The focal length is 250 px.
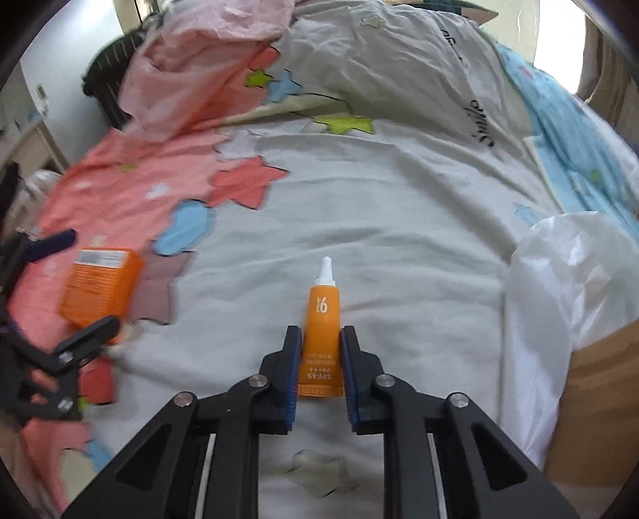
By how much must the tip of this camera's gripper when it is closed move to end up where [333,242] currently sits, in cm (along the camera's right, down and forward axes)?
(0.7, -5.7, 3.2)

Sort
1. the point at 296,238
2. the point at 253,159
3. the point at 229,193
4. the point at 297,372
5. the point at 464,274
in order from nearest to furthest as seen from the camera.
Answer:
the point at 297,372 < the point at 464,274 < the point at 296,238 < the point at 229,193 < the point at 253,159

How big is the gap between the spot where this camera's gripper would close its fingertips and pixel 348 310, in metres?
0.023

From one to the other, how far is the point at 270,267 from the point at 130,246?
156 millimetres

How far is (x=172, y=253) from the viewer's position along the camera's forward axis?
173 mm

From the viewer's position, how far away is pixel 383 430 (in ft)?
0.214

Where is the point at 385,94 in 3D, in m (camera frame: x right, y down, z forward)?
(0.074, -0.203, 0.217)

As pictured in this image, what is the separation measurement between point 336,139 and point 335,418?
0.232 m

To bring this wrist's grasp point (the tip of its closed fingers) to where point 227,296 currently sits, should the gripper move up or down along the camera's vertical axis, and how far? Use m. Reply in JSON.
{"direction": "up", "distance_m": 0.021}

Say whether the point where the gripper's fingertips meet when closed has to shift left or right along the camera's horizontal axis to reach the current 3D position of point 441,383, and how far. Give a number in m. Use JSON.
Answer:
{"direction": "right", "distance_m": 0.063}

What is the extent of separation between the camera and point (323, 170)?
0.657ft

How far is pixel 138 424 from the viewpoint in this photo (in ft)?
0.344

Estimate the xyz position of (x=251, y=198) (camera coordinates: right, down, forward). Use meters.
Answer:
(-0.057, -0.062, 0.193)

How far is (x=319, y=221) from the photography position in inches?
6.75

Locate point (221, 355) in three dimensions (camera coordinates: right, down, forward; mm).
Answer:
(-57, 48, 129)

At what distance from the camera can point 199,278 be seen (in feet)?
0.517

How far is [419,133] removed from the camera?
21.5 cm

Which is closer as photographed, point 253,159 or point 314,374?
point 314,374

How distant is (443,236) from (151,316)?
21.7 cm

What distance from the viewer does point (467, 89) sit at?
187mm

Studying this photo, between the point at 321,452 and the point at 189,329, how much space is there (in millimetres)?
108

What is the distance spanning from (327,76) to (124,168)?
1.126 feet

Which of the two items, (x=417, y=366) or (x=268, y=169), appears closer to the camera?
(x=417, y=366)

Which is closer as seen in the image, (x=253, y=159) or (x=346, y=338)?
(x=346, y=338)

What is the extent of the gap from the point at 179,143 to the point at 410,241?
330 mm

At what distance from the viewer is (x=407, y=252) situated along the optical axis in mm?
151

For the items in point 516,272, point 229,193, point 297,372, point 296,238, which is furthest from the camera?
point 229,193
